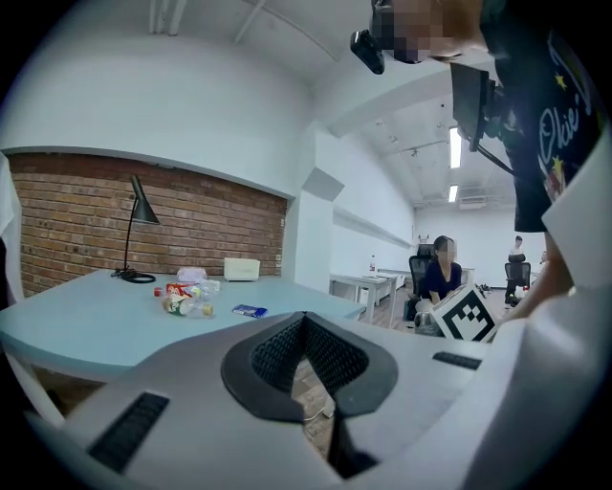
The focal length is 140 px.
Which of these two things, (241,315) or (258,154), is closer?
(241,315)

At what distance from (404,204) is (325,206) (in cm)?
376.9

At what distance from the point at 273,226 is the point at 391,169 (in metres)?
3.323

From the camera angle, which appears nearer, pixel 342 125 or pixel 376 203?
pixel 342 125

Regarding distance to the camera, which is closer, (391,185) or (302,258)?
(302,258)

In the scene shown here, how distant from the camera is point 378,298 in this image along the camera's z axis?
2.564 meters

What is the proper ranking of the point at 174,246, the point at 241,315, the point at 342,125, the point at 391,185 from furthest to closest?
1. the point at 391,185
2. the point at 342,125
3. the point at 174,246
4. the point at 241,315

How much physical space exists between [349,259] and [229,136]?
1.820 m

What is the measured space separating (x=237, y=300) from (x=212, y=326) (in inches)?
7.99

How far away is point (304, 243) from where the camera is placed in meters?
1.123

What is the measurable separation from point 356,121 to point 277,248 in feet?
4.324

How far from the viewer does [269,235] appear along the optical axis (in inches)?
44.71

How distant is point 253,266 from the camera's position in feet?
2.689

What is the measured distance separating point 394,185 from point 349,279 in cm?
303.4

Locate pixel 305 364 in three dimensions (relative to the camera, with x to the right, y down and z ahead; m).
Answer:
(0.014, 1.028, 0.991)

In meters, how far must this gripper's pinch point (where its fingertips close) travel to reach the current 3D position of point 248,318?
0.352

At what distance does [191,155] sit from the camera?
2.113 feet

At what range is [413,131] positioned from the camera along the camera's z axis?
177.5cm

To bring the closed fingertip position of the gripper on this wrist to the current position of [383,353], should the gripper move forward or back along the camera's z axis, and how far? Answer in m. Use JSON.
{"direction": "back", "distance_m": 0.061}

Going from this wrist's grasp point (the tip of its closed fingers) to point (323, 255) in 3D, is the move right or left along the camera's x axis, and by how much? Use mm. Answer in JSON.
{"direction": "right", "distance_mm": 165}

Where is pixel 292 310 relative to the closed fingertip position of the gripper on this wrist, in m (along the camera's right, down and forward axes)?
(-0.048, 0.182, 0.351)

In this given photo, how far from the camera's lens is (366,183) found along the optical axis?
2.035 m

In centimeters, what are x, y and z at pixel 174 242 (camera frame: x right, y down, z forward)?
(-78.3, 0.8, 70.1)

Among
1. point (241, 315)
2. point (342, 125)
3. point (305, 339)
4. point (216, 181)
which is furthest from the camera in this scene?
point (342, 125)

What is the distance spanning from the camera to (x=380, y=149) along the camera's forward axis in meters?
2.370

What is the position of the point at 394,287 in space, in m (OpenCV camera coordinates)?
(1.123, 0.576, 1.576)

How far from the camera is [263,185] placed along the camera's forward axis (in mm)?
965
